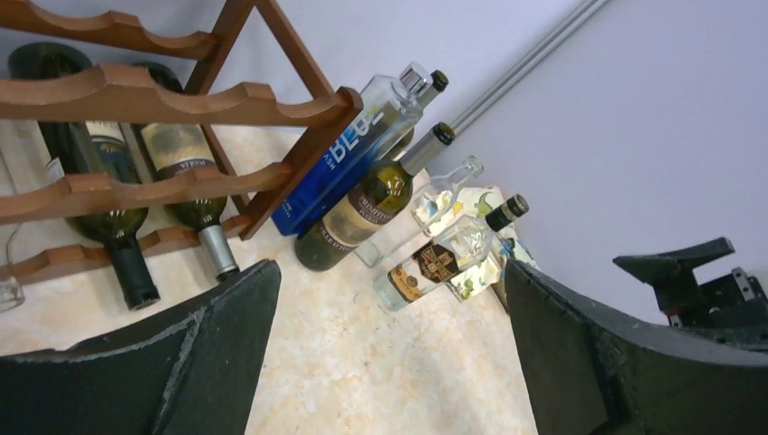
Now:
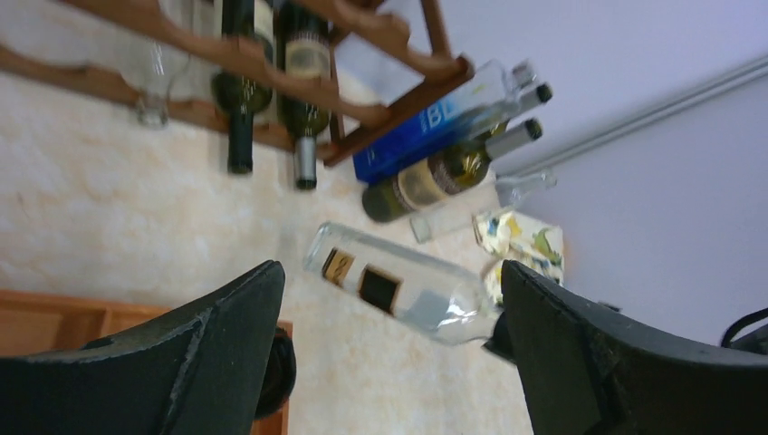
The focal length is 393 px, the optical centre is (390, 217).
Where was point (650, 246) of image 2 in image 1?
[582, 176]
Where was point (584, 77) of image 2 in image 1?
[468, 38]
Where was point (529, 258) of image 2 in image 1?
[479, 228]
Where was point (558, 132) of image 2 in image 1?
[464, 91]
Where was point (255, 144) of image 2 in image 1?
[151, 258]
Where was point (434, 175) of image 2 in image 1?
[360, 212]
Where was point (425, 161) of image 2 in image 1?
[345, 199]
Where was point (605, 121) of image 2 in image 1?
[501, 70]
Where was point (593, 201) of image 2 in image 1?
[517, 150]
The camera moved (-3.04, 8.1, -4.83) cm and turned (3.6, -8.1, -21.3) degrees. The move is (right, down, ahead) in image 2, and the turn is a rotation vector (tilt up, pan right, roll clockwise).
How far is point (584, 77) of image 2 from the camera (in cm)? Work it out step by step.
In image 1: (468, 38)
Lens distortion: small
With the camera's turn undone = (468, 38) rotated by (-3.6, 8.1, 21.3) degrees = (582, 110)
Parallax in y = 110 - 77 = 33 px
Pixels from centre = 110 - 217 = -107 px
Depth = (focal length * move down - pixels from centre * move ahead) / parallax = (393 * 8.1 - (-107) * (-4.83)) / 33 = (3183.3 - 516.81) / 33 = 2666.49 / 33 = 80.8 cm
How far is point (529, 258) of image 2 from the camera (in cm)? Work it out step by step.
In image 1: (479, 228)
Lens distortion: small
With the camera's turn undone = (479, 228) rotated by (-3.6, 8.1, 21.3) degrees = (524, 297)
Parallax in y = 297 - 258 = 39 px
Pixels from centre = 297 - 217 = 80 px
Depth = (focal length * move down - pixels from centre * move ahead) / parallax = (393 * 8.1 - 80 * (-4.83)) / 39 = (3183.3 - (-386.4)) / 39 = 3569.7 / 39 = 91.5 cm
